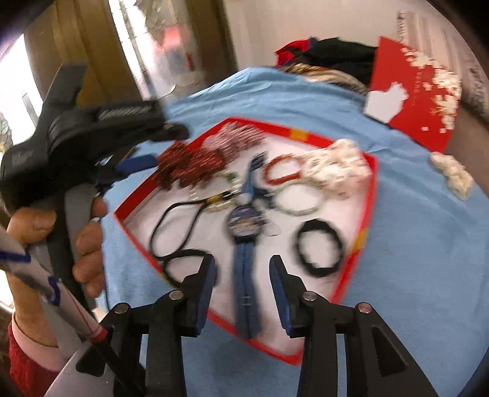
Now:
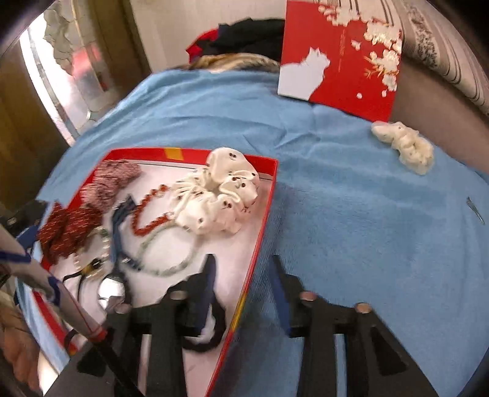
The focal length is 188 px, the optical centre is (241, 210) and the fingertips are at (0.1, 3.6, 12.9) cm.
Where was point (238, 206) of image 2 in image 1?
[357, 178]
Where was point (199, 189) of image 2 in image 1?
[333, 160]
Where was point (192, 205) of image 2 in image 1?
[330, 168]
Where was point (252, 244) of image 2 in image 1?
[358, 209]
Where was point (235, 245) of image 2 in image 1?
[347, 207]
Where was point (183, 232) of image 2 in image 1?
[312, 189]
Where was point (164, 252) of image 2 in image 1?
[295, 199]
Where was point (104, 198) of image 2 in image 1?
[233, 149]
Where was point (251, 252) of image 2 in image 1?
[358, 214]
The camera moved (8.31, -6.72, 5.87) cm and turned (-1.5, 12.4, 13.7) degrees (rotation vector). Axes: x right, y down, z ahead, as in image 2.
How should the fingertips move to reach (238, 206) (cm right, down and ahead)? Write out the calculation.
In image 1: (357, 178)
Lens distortion: too large to triangulate
Depth by eye ≈ 15.2 cm
Right of the camera = (x - centre x) * depth / focal length = (238 - 241) * 15.2 / 188 = -0.2 cm
Down from the camera = (y - centre y) * depth / focal length = (206 - 210) * 15.2 / 188 = -0.3 cm
From the fingertips = (right, down, depth) - fingertips = (-0.2, -0.3, 15.2) - (0.1, 3.6, 12.9) = (-0.3, -3.9, 2.3) cm
Would closing now pinch that exact spot? no
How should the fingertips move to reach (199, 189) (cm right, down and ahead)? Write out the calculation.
In image 1: (333, 160)
Lens distortion: too large to triangulate
Depth by eye ≈ 16.1 cm
Right of the camera = (x - centre x) * depth / focal length = (199 - 241) * 16.1 / 188 = -3.6 cm
Down from the camera = (y - centre y) * depth / focal length = (189 - 210) * 16.1 / 188 = -1.8 cm
From the fingertips = (right, down, depth) - fingertips = (-3.6, -1.8, 16.1) - (0.1, 3.6, 12.9) = (-3.7, -5.4, 3.2) cm
Would closing now pinch that exact spot? no
